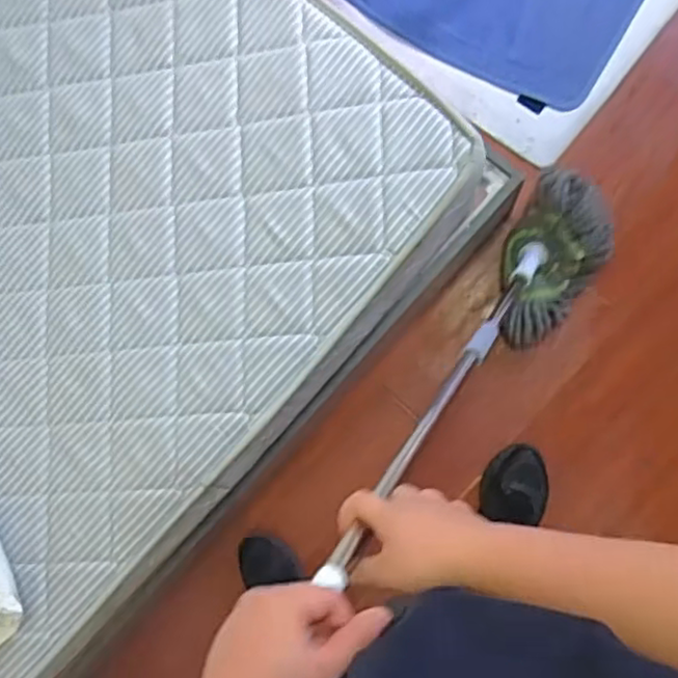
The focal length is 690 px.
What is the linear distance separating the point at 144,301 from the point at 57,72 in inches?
15.64

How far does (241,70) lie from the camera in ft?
3.35

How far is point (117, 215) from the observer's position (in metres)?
1.03

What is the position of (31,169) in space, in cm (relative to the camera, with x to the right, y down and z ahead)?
(-48.3, -26.6, 106.1)

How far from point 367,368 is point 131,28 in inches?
29.22

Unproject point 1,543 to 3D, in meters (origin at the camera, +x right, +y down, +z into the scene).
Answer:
(-0.495, 0.300, 0.972)

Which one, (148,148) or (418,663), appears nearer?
(418,663)

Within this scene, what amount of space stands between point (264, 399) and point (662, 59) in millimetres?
1027

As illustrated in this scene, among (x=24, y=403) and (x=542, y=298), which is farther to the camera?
(x=542, y=298)

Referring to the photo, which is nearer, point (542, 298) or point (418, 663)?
point (418, 663)

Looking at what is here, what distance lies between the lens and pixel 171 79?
103.9 centimetres

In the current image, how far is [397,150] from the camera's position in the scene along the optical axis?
0.98m

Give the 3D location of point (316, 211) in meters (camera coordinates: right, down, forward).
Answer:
(-0.034, -0.182, 0.989)

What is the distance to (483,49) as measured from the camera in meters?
1.43

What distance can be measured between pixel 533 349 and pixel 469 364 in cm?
47.3

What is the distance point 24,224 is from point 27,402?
0.911 ft

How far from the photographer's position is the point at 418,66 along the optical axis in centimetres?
139.9

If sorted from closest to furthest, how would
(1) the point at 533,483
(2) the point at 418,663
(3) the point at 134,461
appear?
1. (2) the point at 418,663
2. (3) the point at 134,461
3. (1) the point at 533,483

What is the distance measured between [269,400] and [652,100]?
3.169 feet

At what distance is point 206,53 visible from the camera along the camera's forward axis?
1.03 m

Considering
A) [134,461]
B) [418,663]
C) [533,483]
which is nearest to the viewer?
[418,663]

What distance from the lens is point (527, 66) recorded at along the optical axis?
140.4 cm

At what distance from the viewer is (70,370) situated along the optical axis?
1.02 meters
